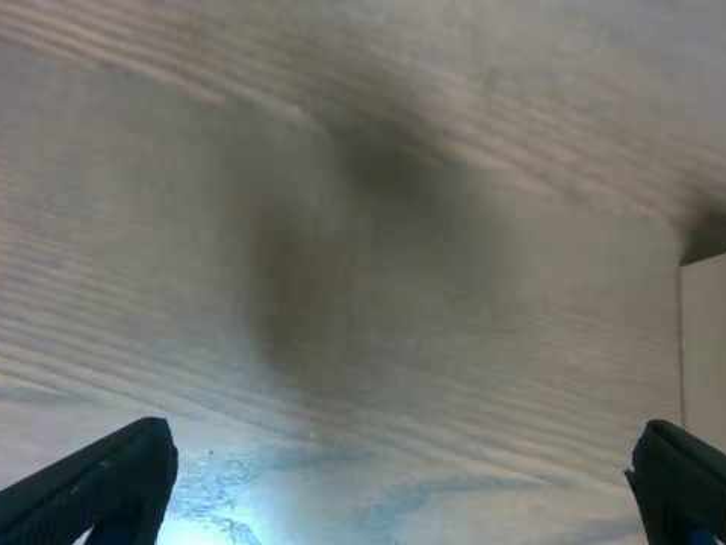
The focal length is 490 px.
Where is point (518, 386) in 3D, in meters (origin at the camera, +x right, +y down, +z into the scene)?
(0.094, 0.069, 0.291)

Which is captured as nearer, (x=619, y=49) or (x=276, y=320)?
(x=276, y=320)

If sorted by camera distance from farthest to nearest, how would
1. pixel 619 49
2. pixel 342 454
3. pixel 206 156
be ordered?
pixel 619 49 > pixel 206 156 > pixel 342 454

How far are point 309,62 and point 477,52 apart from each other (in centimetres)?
11.8

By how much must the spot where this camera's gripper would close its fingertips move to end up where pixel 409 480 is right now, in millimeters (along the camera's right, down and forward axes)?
(20, 82, 177)

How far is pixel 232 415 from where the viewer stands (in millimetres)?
268

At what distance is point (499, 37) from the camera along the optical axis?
346mm

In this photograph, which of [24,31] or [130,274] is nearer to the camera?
[130,274]

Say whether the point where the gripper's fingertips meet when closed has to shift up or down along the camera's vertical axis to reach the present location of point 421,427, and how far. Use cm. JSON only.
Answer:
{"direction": "down", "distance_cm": 5.5}

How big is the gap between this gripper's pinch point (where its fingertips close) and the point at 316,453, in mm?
188

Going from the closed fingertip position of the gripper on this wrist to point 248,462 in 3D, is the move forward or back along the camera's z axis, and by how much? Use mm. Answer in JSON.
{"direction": "forward", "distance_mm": 168}

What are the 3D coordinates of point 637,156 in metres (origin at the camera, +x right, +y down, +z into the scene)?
(0.198, -0.084, 0.340)

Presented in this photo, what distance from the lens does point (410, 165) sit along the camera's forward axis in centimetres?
31.4

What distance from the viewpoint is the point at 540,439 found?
0.938ft

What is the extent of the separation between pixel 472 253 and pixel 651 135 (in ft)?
0.57

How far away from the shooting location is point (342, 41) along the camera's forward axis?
32.8cm

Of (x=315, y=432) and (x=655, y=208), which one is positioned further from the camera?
(x=655, y=208)

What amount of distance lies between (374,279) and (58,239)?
17.3 centimetres

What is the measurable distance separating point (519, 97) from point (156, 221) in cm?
25.0

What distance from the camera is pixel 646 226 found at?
32.8 centimetres

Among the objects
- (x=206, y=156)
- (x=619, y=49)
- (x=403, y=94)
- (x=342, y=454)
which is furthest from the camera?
(x=619, y=49)

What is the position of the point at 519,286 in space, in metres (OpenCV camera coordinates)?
(0.100, 0.009, 0.306)

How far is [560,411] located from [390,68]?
0.806ft

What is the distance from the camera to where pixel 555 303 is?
1.006 feet

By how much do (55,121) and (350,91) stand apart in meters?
0.17

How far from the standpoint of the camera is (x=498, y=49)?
34.3 centimetres

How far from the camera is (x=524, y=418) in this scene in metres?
0.29
